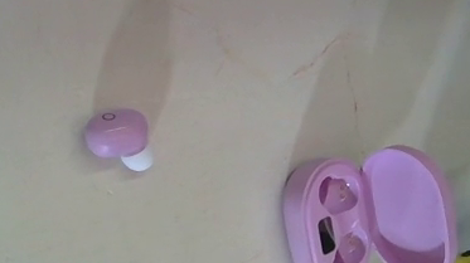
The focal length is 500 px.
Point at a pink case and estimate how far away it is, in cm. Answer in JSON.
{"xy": [391, 207], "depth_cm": 22.2}
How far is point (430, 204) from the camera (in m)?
0.204
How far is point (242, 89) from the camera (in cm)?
20.6
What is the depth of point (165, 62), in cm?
18.6
